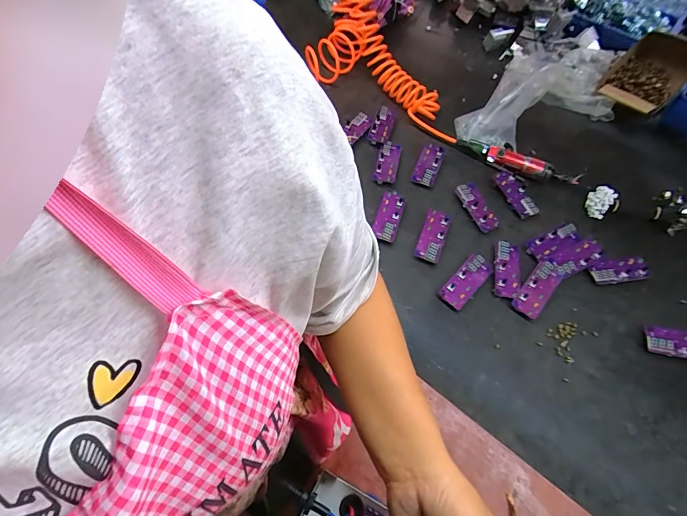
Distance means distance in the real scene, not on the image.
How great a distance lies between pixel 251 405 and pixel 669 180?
0.999 m

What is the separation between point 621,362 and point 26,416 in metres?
0.787

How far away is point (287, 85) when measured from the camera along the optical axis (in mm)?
176

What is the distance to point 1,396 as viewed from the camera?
151 mm

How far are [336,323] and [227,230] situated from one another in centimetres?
20.6

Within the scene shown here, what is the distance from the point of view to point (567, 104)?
916 mm

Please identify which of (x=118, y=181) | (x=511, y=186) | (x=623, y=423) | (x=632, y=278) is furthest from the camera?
(x=511, y=186)

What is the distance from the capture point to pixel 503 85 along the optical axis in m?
0.890

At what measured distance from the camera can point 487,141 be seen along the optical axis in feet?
2.933

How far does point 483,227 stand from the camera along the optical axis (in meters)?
0.769

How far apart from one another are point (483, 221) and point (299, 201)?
0.655m

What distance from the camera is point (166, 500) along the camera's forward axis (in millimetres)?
194

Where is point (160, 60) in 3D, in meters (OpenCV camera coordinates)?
(-0.069, -0.074, 0.143)

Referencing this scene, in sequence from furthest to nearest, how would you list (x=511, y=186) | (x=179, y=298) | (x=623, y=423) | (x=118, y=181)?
(x=511, y=186), (x=623, y=423), (x=179, y=298), (x=118, y=181)

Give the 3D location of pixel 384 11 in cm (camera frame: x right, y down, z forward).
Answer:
(10.7, -63.9, 99.4)

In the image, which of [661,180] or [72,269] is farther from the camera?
[661,180]

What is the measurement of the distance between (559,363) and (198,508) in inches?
25.04

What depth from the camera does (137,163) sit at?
149mm

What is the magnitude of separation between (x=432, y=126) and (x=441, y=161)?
0.111m

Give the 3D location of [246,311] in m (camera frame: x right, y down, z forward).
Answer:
(-0.051, 0.028, 0.201)

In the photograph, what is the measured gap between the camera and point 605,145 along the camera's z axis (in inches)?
33.93

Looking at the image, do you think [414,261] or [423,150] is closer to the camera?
[414,261]
